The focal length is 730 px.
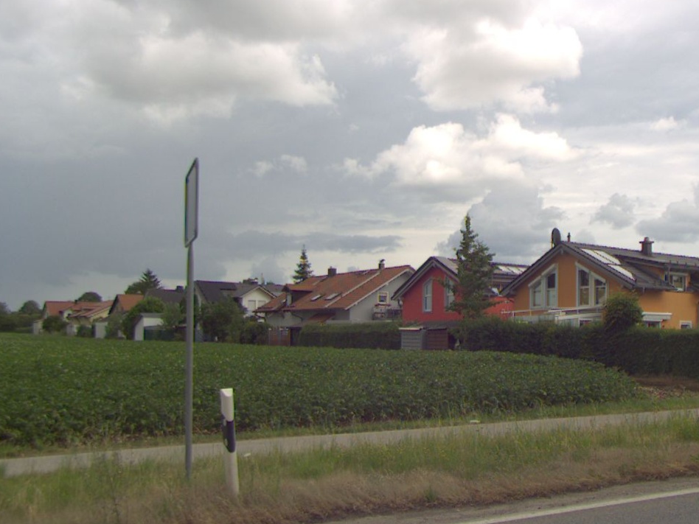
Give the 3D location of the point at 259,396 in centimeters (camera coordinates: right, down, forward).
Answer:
(-174, 253, 1436)

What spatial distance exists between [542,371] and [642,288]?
70.3ft

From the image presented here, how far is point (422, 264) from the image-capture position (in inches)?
1943

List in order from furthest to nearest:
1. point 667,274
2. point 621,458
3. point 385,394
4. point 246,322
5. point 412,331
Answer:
point 246,322 > point 412,331 > point 667,274 > point 385,394 > point 621,458

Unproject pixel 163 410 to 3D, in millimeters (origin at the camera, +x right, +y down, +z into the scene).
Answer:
(-3165, 2447, 12766)

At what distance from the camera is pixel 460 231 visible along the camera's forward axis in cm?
3808

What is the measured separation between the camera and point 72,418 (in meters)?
12.1

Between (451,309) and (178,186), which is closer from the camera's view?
(178,186)

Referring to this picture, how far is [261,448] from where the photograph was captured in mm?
9284

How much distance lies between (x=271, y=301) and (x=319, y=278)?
5059 millimetres

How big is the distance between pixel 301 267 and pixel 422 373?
62.8 metres

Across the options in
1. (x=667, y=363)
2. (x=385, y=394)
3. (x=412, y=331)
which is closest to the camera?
(x=385, y=394)

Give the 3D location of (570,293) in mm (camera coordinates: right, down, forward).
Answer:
(11953, 1623, 38189)

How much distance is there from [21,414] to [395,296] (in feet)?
168

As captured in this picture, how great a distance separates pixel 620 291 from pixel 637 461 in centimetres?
2316

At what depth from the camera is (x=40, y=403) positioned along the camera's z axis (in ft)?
40.2

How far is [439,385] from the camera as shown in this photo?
15.3 m

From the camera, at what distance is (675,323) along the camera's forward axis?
104ft

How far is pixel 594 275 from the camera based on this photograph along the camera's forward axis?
38.7 metres

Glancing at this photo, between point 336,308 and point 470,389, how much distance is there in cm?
4451

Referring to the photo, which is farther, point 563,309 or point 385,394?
point 563,309

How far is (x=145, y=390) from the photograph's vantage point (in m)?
13.7

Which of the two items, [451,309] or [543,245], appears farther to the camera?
[451,309]
